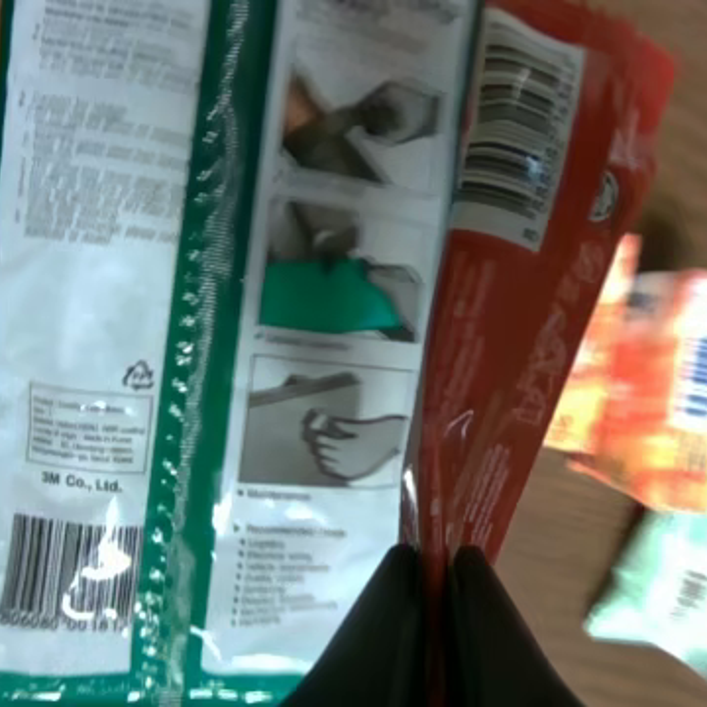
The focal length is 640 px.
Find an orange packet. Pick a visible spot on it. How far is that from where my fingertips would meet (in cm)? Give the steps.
Where the fingertips would meet: at (420, 580), depth ~ 9.5 cm
Orange packet: at (682, 360), depth ~ 19.1 cm
Forward = object depth - fingertip depth = 19.1 - 9.5 = 9.6 cm
Right of the fingertips ~ 7.8 cm
Down from the fingertips ~ -3.2 cm
Distance = sqrt(forward**2 + right**2 + down**2) = sqrt(9.6**2 + 7.8**2 + (-3.2)**2) = 12.8 cm
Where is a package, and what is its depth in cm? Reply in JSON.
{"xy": [704, 599], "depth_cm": 23.9}
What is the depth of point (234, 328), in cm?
18.8
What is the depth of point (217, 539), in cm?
19.0
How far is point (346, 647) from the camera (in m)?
0.064
